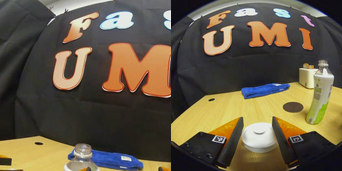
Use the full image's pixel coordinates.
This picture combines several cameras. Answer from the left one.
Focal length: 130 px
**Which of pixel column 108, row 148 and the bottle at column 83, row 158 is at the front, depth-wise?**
Closer: the bottle at column 83, row 158

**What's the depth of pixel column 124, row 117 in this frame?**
It's roughly 59.0 centimeters from the lens.

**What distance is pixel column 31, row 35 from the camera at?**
Around 120.6 centimeters.

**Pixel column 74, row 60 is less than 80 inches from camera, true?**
yep

